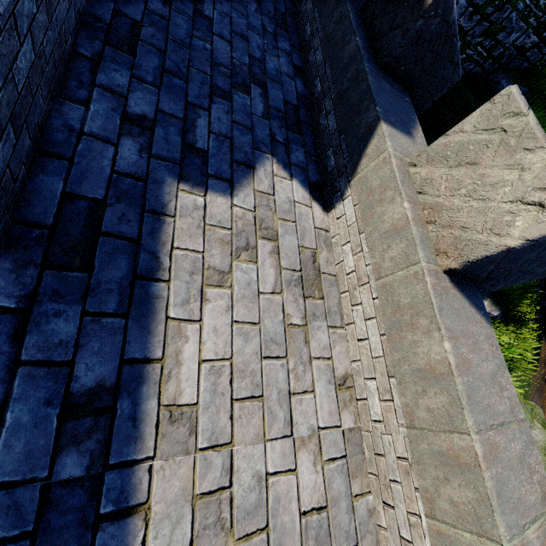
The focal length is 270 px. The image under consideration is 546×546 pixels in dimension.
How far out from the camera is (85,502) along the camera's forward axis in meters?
1.59

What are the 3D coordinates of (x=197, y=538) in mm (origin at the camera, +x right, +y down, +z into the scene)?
(-497, 1748, 1796)

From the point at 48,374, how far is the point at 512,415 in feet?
11.5

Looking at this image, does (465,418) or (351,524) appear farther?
(351,524)

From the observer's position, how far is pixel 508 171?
2199 millimetres

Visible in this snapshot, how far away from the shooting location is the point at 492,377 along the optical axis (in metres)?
2.34

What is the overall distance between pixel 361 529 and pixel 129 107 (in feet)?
14.6

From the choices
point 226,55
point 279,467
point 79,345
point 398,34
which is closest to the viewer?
point 79,345

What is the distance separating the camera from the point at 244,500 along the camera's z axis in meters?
1.99

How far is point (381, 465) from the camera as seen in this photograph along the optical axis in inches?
98.2

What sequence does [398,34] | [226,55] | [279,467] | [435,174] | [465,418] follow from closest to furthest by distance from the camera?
[465,418] → [279,467] → [435,174] → [398,34] → [226,55]

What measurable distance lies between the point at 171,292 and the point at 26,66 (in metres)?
1.71

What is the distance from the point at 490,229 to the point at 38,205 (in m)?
3.51

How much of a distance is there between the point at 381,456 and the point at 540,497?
3.66 ft

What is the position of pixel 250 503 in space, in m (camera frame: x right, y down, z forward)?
(-0.17, 1.69, 2.00)

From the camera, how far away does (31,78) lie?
181 cm

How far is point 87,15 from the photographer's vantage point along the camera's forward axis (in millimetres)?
2832

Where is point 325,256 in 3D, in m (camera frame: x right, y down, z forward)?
(0.65, -0.21, 3.38)

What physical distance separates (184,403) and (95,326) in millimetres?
847

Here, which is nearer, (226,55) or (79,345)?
(79,345)

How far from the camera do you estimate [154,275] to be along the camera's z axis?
2.24 metres

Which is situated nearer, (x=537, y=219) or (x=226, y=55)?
(x=537, y=219)

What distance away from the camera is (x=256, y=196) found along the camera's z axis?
3168 mm
